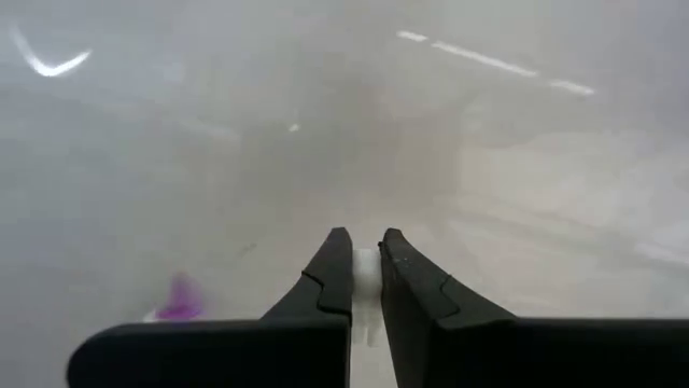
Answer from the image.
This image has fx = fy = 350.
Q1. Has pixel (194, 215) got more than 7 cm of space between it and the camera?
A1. Yes

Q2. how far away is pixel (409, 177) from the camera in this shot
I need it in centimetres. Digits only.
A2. 16.6

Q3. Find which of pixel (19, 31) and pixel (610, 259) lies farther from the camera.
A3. pixel (610, 259)

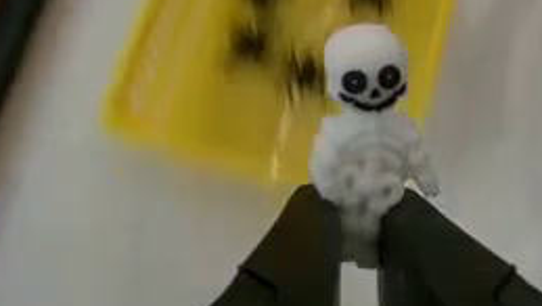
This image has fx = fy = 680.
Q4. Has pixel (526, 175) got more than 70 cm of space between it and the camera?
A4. No

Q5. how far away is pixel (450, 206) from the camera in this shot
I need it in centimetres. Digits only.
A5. 29.0

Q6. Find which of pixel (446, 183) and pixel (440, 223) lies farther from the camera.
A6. pixel (446, 183)

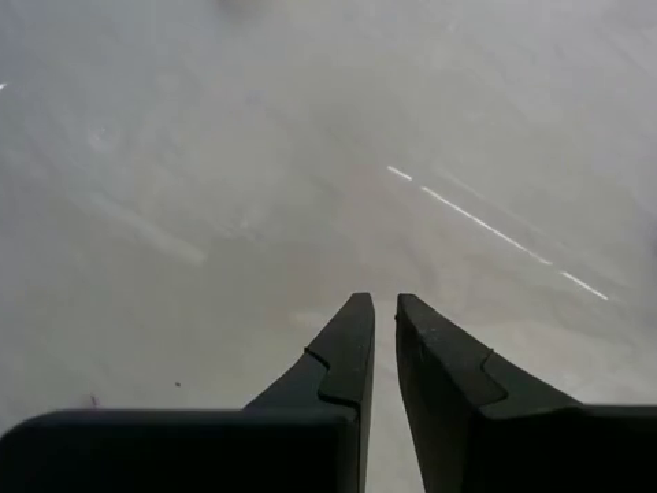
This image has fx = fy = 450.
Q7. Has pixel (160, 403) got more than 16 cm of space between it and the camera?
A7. Yes

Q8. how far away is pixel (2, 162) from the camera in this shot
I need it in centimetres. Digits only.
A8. 20.8

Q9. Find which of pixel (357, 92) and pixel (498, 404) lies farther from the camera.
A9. pixel (357, 92)

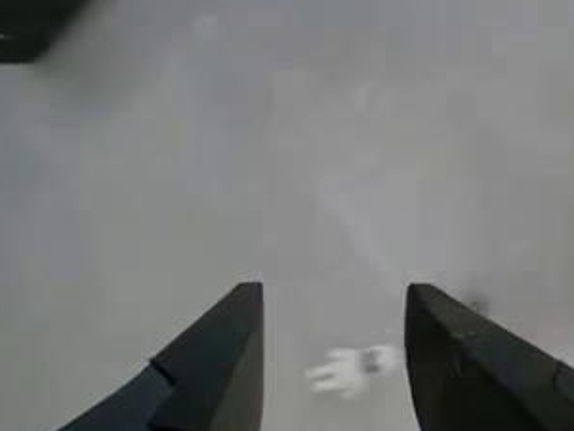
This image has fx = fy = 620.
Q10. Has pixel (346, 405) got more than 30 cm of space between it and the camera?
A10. No

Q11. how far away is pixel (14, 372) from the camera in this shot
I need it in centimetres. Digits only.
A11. 33.8

